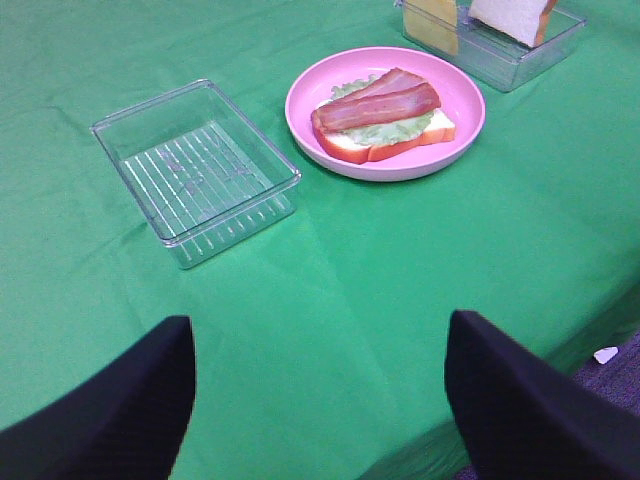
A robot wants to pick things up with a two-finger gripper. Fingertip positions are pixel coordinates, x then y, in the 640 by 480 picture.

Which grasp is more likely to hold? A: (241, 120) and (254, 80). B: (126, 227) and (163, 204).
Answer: B

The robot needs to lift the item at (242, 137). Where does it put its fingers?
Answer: [[235, 160], [282, 145]]

